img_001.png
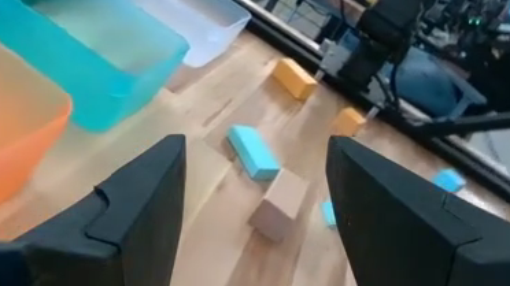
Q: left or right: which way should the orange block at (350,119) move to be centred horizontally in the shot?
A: Left
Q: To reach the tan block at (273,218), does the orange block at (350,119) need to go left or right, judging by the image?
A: Left
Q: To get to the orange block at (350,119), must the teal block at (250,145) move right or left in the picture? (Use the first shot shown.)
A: Right
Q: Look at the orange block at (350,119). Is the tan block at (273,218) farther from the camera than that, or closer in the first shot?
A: Closer
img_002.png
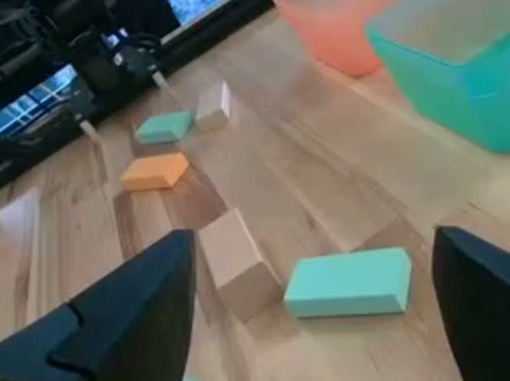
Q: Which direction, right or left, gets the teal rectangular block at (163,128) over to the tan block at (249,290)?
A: Right
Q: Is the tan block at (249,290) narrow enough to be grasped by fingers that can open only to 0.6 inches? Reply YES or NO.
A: NO
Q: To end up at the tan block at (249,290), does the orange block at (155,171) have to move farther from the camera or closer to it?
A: Closer
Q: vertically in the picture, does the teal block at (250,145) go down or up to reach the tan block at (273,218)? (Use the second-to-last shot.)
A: Down
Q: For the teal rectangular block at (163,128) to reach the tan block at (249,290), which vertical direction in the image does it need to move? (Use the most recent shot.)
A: Down
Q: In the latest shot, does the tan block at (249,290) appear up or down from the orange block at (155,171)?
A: Down
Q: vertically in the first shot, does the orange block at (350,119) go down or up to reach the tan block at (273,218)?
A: Down
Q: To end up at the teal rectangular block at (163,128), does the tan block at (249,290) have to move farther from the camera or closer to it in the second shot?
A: Farther
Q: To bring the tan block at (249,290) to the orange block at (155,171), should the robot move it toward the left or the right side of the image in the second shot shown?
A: Left
